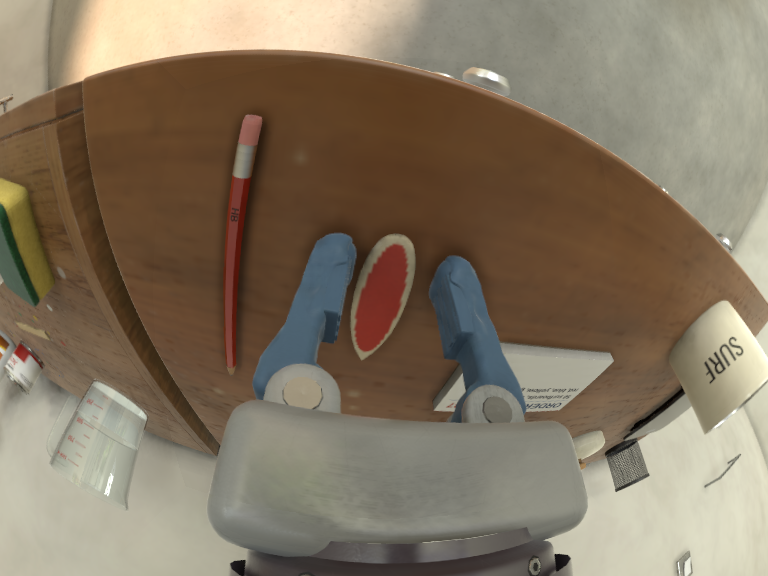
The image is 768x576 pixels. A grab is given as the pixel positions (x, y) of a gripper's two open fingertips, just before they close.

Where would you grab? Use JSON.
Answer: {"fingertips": [[206, 277], [258, 295]]}

